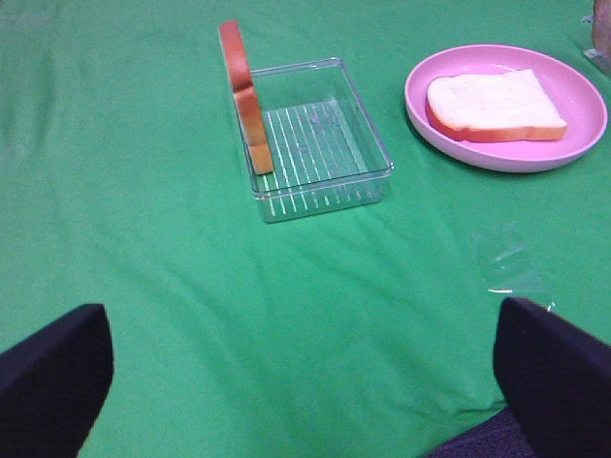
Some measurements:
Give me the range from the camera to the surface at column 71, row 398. 10.4 centimetres.
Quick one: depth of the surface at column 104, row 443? 34.4 centimetres.
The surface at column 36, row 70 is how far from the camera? 63.2 centimetres.
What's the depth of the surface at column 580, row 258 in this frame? 42.8 centimetres.
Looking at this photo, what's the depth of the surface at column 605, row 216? 45.6 centimetres.
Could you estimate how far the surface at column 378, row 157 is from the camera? 46.5 centimetres.
